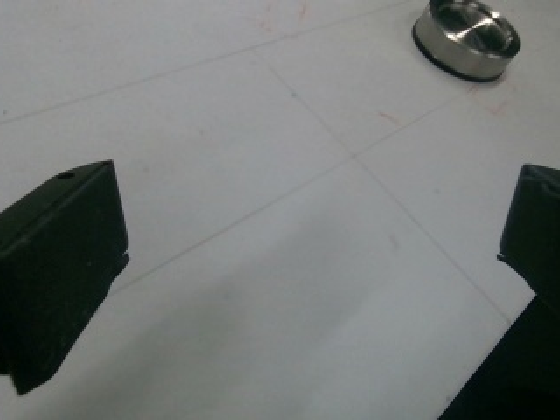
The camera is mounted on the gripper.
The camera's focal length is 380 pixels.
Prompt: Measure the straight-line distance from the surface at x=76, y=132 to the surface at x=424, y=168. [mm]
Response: 175

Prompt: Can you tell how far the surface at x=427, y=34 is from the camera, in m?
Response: 0.257

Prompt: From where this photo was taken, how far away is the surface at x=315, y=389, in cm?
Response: 13.7

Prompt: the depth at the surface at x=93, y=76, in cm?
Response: 18.9

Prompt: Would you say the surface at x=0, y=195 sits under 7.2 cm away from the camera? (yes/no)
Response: no

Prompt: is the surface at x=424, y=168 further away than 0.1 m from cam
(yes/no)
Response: yes

